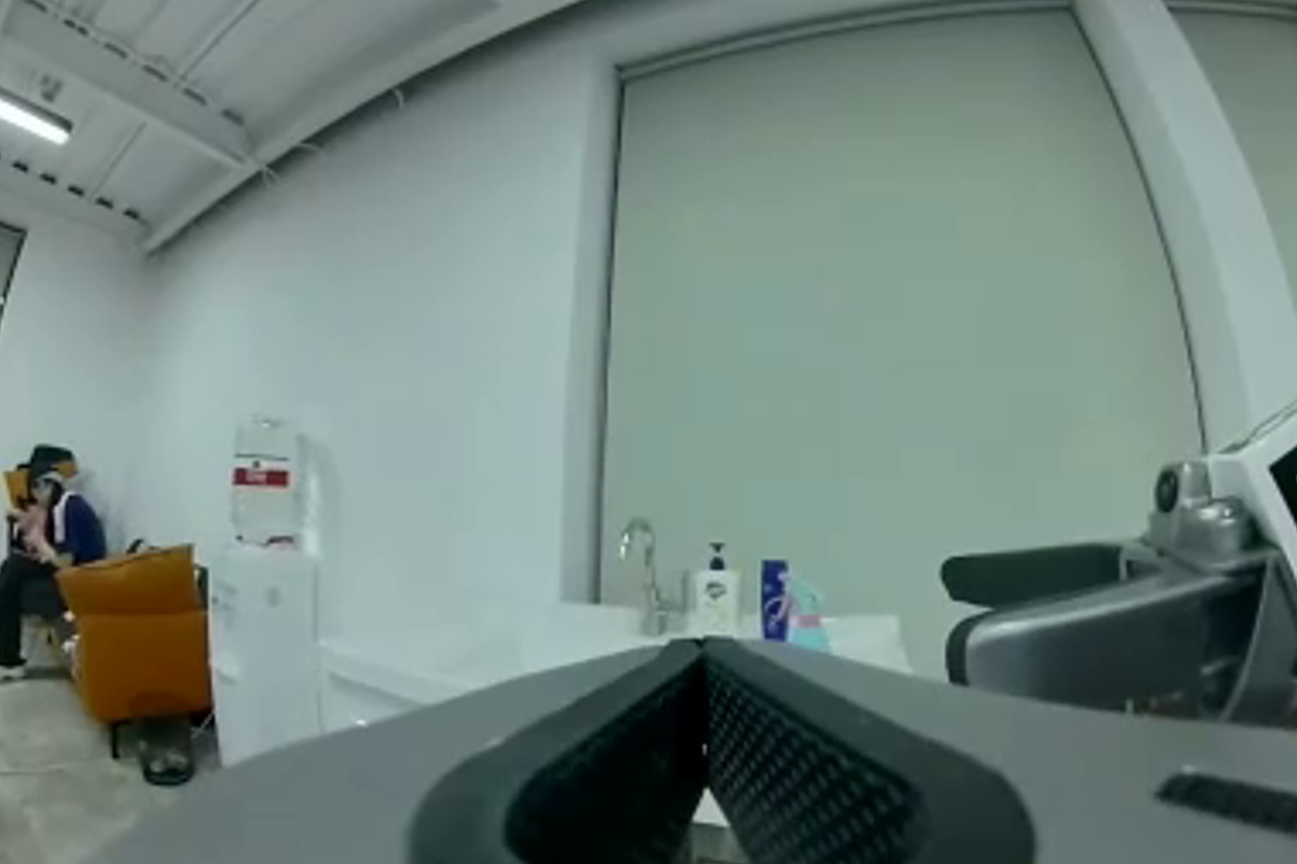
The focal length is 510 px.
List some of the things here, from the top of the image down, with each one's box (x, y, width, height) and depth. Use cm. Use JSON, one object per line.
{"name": "blue bottle", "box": [785, 574, 44, 78], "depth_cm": 67.1}
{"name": "white drawer cabinet", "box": [321, 673, 99, 61], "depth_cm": 70.8}

